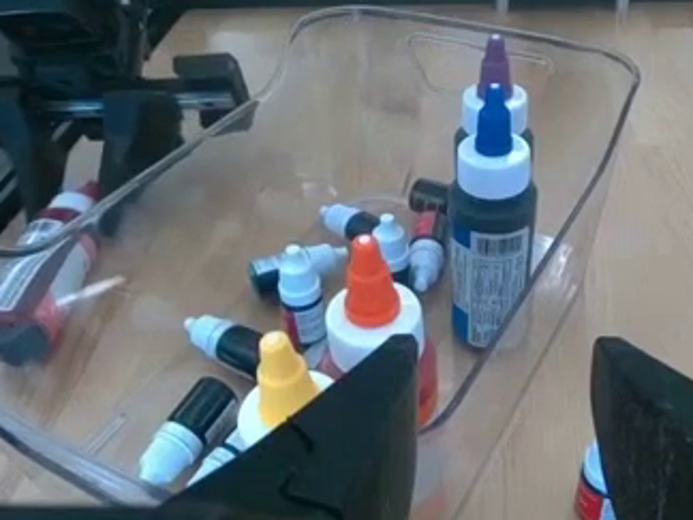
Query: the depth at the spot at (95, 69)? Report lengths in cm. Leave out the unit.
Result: 38.9
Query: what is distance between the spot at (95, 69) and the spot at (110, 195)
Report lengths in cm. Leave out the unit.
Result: 9.3
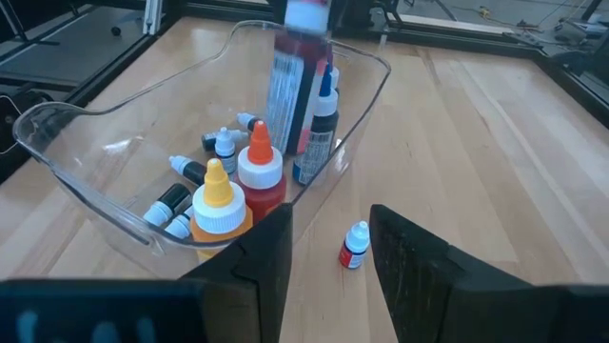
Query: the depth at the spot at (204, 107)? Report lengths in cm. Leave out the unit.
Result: 38.6
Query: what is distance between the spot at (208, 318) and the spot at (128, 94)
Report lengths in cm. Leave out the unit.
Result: 43.2
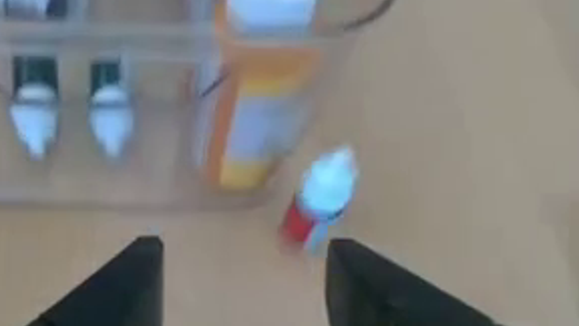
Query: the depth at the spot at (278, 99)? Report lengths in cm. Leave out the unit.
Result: 21.0
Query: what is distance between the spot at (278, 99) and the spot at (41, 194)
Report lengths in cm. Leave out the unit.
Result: 9.9
